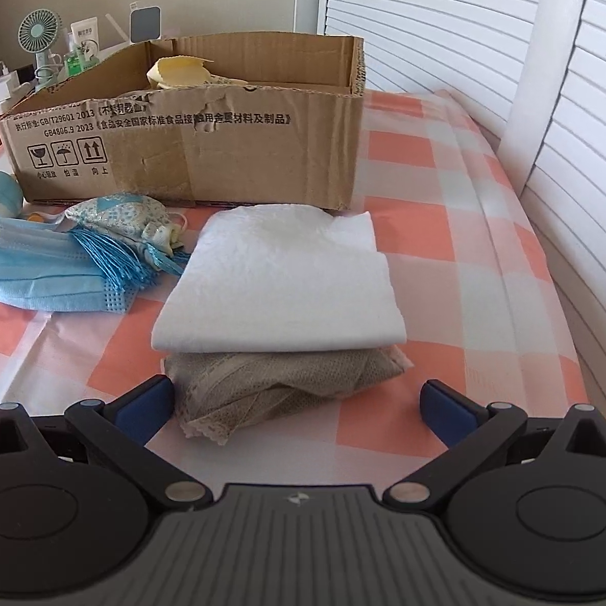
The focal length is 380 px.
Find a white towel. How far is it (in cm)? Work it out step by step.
Location: (273, 276)
Opposite edges: (180, 279), (389, 277)
Span in pixels = sqrt((389 - 180)^2 + (279 - 277)^2) = 209 px
Real span: about 8.7 cm
Distance = focal length * real span / span in pixels = 380 * 8.7 / 209 = 15.8 cm
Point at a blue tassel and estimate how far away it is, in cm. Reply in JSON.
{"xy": [125, 271], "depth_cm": 17.6}
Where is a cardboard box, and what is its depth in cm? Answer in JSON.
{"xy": [275, 140], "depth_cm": 19.3}
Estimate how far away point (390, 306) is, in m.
0.14
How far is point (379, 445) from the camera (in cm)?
13.4
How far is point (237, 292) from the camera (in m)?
0.15
